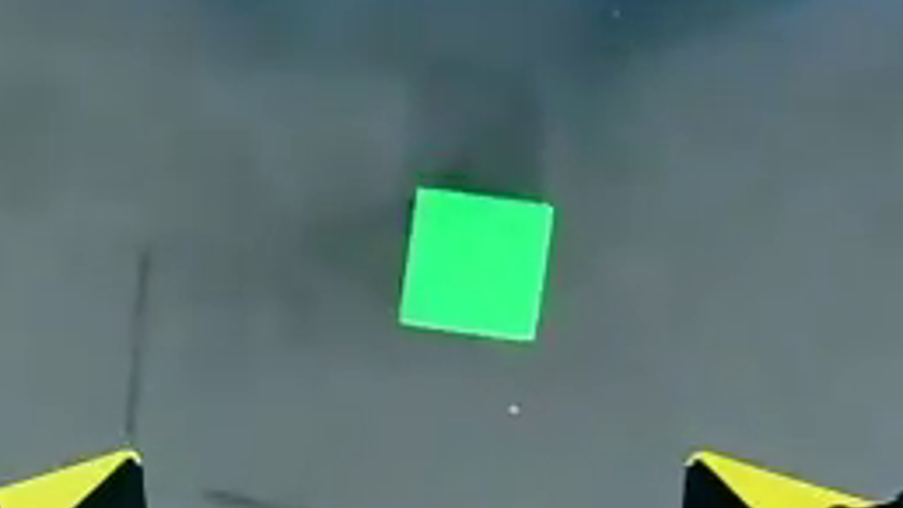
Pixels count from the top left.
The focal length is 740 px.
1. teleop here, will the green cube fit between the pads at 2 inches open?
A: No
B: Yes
B: Yes
